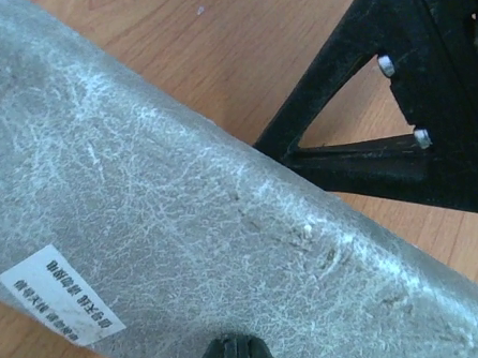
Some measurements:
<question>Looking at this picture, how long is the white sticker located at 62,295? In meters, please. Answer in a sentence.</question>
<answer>The true length of the white sticker located at 62,295, not its pixel size, is 0.03 meters.</answer>
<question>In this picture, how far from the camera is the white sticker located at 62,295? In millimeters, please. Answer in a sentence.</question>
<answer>The distance between the lens and the white sticker located at 62,295 is 98 millimeters.</answer>
